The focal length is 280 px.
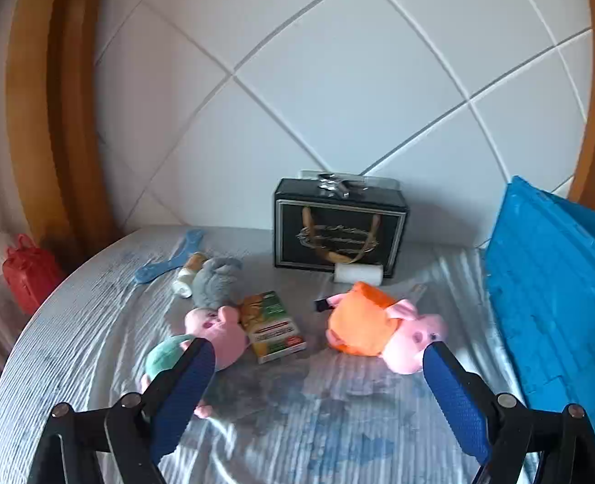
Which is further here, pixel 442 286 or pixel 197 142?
pixel 197 142

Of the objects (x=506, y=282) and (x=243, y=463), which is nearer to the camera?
(x=243, y=463)

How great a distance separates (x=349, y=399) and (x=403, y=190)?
53.9 centimetres

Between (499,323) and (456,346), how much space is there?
10.8 cm

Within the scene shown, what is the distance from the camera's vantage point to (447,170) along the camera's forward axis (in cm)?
65.1

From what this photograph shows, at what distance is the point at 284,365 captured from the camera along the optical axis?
41.5 centimetres

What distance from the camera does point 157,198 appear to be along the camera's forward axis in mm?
772

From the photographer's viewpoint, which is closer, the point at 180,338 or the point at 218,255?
the point at 180,338

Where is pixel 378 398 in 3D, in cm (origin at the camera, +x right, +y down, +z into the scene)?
(11.9, 23.4, 35.9)

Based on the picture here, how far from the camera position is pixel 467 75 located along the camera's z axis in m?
0.51

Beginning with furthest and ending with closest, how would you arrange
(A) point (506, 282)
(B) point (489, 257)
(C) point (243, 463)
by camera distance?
(B) point (489, 257) → (A) point (506, 282) → (C) point (243, 463)

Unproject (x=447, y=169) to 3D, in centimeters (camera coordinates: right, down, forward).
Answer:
(39.0, -20.0, 65.0)

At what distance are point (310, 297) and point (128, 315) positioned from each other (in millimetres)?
381

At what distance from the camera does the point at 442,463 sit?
0.25 meters

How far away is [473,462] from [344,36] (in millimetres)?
847

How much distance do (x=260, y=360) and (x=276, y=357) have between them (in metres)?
0.03

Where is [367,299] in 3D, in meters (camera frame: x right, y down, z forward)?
(0.108, 0.088, 0.419)

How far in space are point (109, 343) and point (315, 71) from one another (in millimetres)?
719

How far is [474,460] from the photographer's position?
0.24 meters

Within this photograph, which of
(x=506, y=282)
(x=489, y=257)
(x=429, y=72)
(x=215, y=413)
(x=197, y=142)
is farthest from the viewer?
(x=197, y=142)

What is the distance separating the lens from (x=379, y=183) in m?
0.68

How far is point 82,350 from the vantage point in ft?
1.29

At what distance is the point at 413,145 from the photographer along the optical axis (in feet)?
2.08
